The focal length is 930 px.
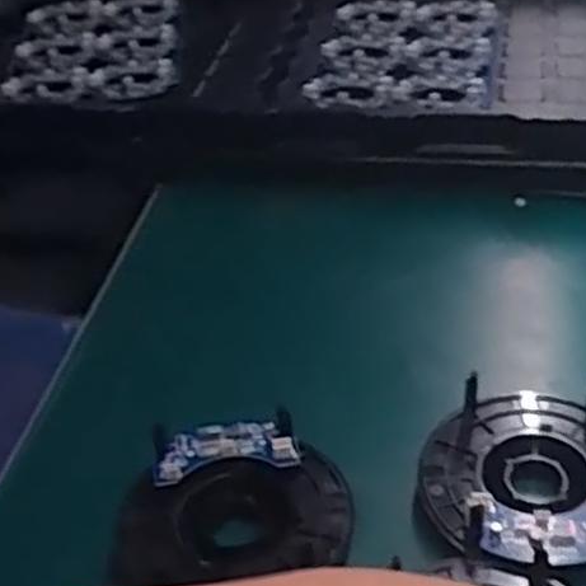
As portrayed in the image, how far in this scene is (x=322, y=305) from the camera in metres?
0.701

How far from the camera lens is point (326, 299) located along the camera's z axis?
69.5cm

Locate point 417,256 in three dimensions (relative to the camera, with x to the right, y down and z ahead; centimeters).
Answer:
(8.9, -2.6, 65.8)

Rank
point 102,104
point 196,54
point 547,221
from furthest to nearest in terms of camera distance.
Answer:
point 196,54
point 102,104
point 547,221

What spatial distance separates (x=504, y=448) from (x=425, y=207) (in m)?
0.246

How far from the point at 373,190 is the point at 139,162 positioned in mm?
168

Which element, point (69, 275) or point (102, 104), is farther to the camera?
point (69, 275)

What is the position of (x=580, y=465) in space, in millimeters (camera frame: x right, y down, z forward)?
(129, 78, 408)

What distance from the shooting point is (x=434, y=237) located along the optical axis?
2.105 ft

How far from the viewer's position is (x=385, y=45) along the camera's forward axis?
0.724 metres

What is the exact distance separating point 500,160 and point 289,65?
216 millimetres

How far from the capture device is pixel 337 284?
2.250 feet

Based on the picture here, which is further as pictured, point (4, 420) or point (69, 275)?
point (69, 275)

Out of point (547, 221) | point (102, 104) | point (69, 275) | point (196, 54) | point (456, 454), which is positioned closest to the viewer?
point (456, 454)

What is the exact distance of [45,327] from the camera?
31.56 inches

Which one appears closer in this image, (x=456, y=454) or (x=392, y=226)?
(x=456, y=454)

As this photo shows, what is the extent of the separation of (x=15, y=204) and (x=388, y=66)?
776 millimetres

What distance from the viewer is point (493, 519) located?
373 millimetres

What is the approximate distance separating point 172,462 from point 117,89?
38.0cm

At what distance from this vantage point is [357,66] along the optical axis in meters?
0.689

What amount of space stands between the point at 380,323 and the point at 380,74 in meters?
0.183

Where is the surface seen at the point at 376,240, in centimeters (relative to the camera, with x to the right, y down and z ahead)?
(5.9, -3.7, 65.5)

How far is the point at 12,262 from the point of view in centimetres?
122.8
